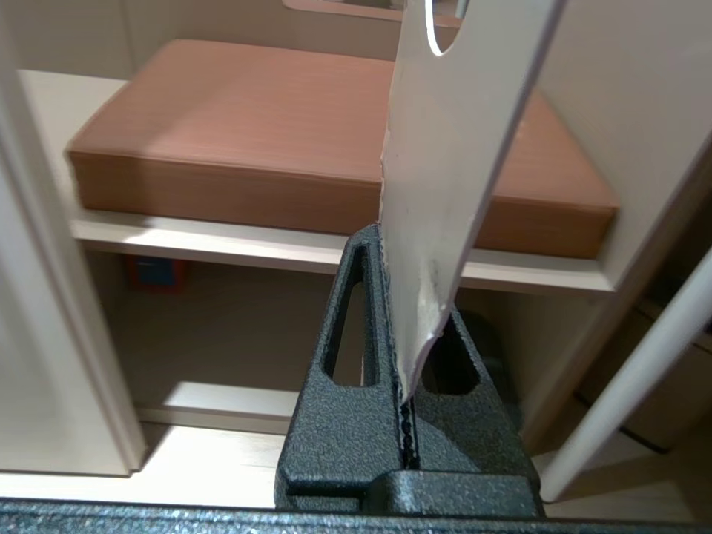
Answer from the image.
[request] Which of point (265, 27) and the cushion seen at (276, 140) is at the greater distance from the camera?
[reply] Point (265, 27) lies farther out.
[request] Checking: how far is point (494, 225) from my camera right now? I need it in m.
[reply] Point (494, 225) sits about 0.610 meters away.
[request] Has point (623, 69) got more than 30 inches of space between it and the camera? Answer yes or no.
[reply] no
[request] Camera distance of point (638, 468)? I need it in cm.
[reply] That's 89.4 centimeters.
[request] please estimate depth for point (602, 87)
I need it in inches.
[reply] Its depth is about 26.4 inches.
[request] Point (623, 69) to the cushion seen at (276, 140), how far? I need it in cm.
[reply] approx 45.6 centimeters
